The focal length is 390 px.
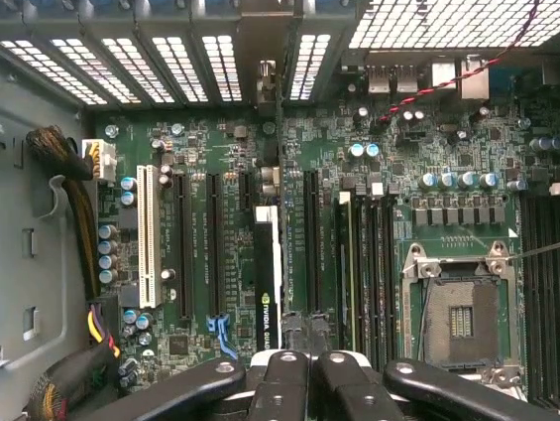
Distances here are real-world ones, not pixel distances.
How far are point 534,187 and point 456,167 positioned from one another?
5.0 centimetres

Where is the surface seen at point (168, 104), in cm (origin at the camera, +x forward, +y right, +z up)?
(24.2, -6.9, 6.5)

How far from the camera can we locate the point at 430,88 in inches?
8.47

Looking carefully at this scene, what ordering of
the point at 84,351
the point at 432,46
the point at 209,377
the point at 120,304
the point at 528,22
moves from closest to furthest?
the point at 209,377
the point at 528,22
the point at 84,351
the point at 432,46
the point at 120,304

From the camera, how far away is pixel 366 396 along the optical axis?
8.7 cm

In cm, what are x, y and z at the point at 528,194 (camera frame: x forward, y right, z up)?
(24.8, 16.0, 1.1)

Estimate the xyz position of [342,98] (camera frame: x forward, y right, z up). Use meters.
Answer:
(0.254, 0.041, 0.072)

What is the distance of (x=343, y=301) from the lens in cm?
24.7

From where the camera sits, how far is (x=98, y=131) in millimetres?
248

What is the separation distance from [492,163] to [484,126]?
25 mm

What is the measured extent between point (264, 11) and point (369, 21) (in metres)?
0.069

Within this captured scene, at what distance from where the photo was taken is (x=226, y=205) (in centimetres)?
24.9

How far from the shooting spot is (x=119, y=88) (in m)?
0.213

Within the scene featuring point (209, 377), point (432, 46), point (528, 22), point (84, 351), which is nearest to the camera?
point (209, 377)

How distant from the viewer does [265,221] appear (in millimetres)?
173

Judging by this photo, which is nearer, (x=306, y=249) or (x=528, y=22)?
(x=528, y=22)

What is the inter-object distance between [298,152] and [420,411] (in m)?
0.181

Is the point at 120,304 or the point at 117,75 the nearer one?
the point at 117,75

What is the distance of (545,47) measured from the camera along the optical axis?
0.729ft

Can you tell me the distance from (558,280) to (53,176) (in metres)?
0.316

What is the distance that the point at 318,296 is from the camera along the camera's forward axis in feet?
0.808

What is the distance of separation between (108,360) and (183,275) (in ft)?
0.219

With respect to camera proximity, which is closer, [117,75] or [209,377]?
[209,377]
